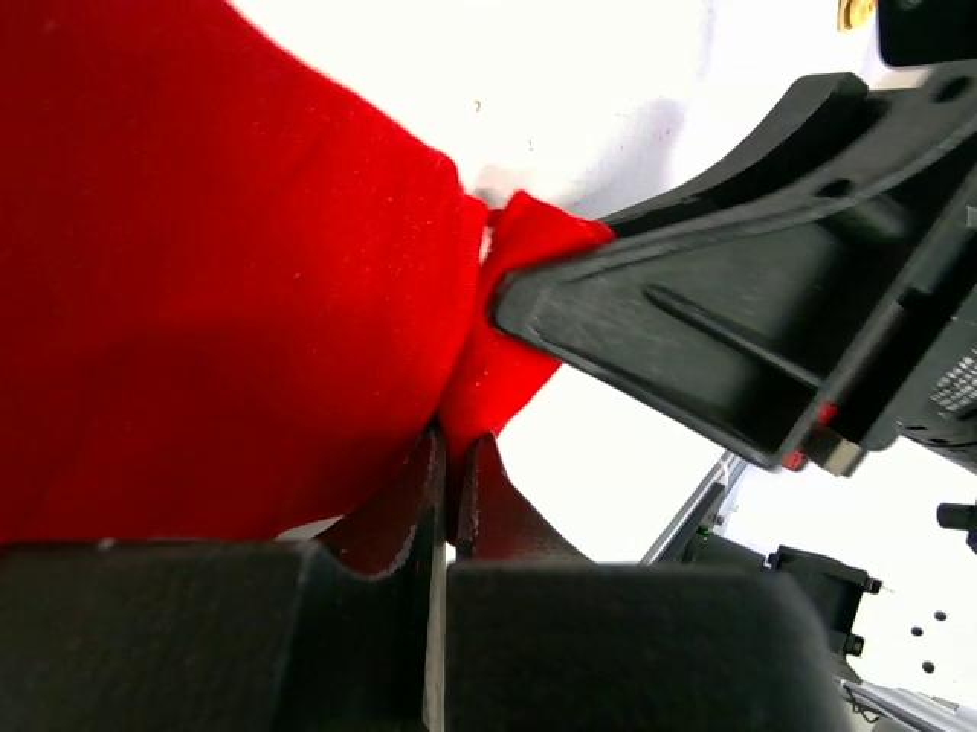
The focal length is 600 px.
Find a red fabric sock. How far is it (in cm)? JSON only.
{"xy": [246, 288], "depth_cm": 10.1}
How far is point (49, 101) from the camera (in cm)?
7.2
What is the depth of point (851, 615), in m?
0.430
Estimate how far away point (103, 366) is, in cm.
8.8
